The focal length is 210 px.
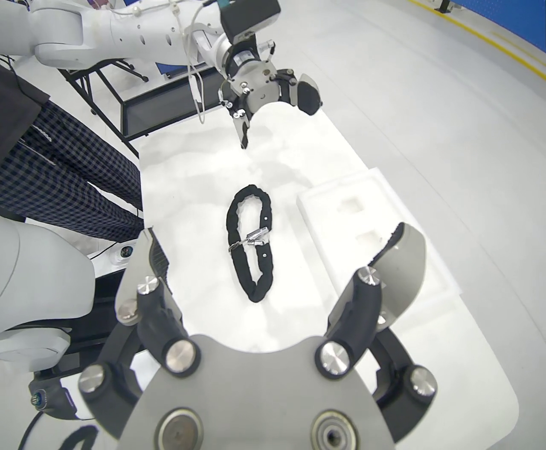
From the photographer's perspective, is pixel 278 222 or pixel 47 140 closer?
pixel 278 222

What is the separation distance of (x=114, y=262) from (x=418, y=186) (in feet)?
5.168

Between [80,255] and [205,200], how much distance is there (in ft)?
0.985

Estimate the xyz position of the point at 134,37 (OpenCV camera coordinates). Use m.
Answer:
(-0.237, -0.323, 0.348)

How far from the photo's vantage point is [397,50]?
5.755ft

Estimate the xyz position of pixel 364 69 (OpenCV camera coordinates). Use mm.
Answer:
(852, -1240, 1669)

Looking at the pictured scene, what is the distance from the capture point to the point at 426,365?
332 mm

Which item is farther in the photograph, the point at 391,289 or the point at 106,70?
the point at 106,70

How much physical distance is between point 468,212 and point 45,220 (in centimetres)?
189.3

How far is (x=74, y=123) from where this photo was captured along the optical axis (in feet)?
2.004

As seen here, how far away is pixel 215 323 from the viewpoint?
0.411 metres

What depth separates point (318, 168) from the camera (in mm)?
542

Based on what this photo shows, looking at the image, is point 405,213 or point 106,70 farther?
point 106,70

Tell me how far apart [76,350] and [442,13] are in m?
4.049

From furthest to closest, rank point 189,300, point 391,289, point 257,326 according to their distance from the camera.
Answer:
point 189,300 → point 257,326 → point 391,289

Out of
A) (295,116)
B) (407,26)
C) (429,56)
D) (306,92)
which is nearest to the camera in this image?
(306,92)

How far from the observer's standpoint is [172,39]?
0.349m

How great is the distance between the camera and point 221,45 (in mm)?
322

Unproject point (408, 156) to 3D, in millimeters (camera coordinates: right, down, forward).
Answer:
(918, -370, 1253)

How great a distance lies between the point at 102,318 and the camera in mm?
707

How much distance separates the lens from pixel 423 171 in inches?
47.18

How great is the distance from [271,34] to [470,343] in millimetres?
2802

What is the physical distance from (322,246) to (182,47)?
46.0 cm
